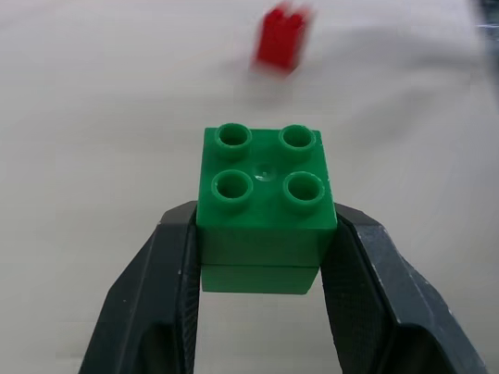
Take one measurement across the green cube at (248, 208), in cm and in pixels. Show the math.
True size: about 3.1 cm
Opposite edges: (197, 207), (334, 210)
Size in pixels = sqrt((334 - 197)^2 + (210 - 207)^2) = 137 px
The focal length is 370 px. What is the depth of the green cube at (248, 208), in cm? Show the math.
Depth = focal length * true size / size in pixels = 370 * 3.1 / 137 = 8.4 cm
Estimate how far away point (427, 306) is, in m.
0.060
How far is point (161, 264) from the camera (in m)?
0.068
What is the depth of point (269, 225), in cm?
7.9
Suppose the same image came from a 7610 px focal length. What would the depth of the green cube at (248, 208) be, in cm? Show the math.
Depth = focal length * true size / size in pixels = 7610 * 3.1 / 137 = 172.2 cm
